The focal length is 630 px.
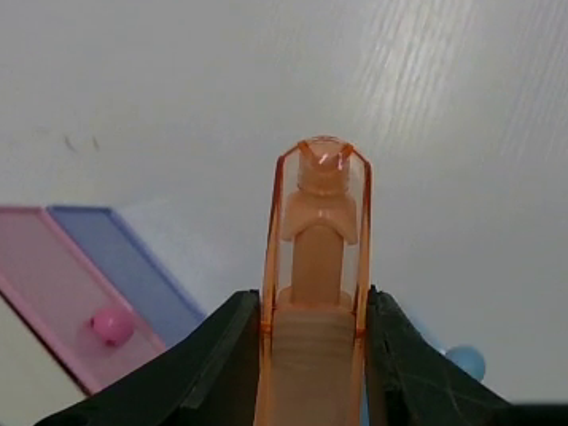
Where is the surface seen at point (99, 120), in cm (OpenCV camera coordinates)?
(-11.6, -5.9, 40.6)

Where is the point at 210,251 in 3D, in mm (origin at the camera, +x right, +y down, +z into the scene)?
(-45, 25, 396)

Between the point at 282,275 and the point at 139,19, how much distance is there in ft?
1.012

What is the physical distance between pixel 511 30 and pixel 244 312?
30.6 cm

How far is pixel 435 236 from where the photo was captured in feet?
1.227

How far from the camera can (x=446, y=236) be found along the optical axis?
37.3cm

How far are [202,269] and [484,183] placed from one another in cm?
18.2

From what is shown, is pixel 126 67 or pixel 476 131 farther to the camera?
pixel 126 67

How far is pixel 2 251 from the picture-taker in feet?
0.866

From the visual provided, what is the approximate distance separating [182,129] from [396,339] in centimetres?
31.0

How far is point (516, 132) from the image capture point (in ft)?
1.201

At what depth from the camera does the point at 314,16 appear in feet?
1.262

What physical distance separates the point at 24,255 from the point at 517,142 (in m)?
0.274

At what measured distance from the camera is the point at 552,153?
363 millimetres

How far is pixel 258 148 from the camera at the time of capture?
391 mm

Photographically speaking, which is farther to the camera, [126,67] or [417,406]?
[126,67]

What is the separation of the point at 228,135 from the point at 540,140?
7.49 inches

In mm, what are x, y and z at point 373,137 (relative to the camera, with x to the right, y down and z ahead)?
(55, -46, 379)

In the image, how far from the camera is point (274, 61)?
15.31 inches

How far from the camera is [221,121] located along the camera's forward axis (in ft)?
1.293

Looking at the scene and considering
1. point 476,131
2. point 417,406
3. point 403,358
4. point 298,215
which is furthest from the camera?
point 476,131

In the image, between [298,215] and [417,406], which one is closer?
[417,406]

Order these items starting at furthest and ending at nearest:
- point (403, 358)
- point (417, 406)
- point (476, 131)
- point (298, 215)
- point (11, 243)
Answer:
point (476, 131), point (11, 243), point (298, 215), point (403, 358), point (417, 406)
